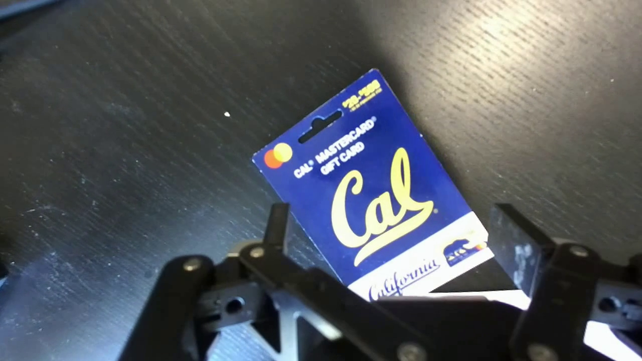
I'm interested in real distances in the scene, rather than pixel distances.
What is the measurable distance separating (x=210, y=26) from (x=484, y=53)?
159 millimetres

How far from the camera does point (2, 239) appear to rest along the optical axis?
0.865 feet

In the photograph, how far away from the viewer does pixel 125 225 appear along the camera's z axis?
0.821 feet

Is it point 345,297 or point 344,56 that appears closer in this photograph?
point 345,297

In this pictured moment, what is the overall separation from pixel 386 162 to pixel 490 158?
0.198 ft

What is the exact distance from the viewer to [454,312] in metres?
0.092

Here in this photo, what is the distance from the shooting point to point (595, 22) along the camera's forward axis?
0.646 feet

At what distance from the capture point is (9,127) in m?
0.245

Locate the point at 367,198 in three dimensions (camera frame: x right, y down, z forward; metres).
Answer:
(0.027, 0.011, 0.227)

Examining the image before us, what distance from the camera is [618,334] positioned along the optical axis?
0.378 feet

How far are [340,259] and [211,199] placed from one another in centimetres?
9.3

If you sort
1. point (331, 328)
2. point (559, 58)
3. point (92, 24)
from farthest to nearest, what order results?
point (92, 24) > point (559, 58) > point (331, 328)

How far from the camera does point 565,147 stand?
0.694 feet

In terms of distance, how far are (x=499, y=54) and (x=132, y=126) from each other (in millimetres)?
225

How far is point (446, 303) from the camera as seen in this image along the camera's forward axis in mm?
96

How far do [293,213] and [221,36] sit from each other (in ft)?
0.380

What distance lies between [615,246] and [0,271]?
41.0 centimetres

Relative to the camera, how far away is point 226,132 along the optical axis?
0.754ft

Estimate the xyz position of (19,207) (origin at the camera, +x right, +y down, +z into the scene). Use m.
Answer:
(-0.212, 0.018, 0.256)

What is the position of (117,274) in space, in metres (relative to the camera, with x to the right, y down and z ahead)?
(-0.145, 0.065, 0.259)

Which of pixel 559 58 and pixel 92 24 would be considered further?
pixel 92 24

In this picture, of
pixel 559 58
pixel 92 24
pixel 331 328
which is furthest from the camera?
pixel 92 24

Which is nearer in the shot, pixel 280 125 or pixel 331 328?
pixel 331 328
